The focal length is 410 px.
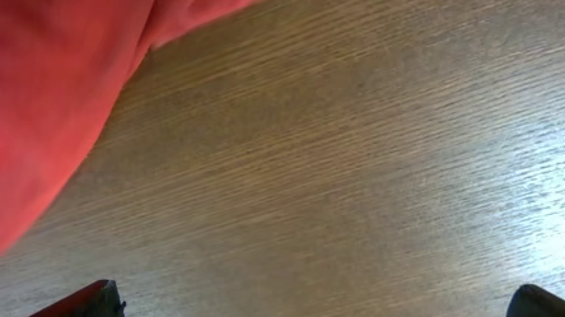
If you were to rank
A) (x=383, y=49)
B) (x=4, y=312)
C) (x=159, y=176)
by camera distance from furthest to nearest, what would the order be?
(x=4, y=312) > (x=159, y=176) > (x=383, y=49)

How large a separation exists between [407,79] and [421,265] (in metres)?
0.103

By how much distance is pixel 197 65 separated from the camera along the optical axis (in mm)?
200

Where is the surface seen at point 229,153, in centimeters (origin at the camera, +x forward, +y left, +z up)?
(21.3, 2.6, 0.3)

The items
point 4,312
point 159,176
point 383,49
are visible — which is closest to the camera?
point 383,49

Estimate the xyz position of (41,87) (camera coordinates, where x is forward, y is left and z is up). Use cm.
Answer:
(20.7, 11.6, 3.5)

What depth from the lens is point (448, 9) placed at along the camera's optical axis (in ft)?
0.586

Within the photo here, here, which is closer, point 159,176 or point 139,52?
point 139,52

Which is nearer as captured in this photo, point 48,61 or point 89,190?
point 48,61

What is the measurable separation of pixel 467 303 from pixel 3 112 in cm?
26.5

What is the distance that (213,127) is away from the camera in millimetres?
209

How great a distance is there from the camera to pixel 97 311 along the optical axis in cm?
8.8

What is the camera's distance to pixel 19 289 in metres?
0.256

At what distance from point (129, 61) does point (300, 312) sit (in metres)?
0.164

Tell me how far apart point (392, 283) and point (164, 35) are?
0.176 m

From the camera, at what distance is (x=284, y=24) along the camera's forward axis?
0.189 meters

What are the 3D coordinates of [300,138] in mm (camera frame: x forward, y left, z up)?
(206, -10, 10)

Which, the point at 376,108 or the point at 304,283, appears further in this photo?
the point at 304,283

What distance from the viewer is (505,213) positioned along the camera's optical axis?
20.8 centimetres

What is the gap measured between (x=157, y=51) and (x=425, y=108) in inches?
5.16

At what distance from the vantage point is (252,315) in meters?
0.246

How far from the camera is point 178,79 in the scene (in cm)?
20.3

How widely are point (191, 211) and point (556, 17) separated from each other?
0.202 m
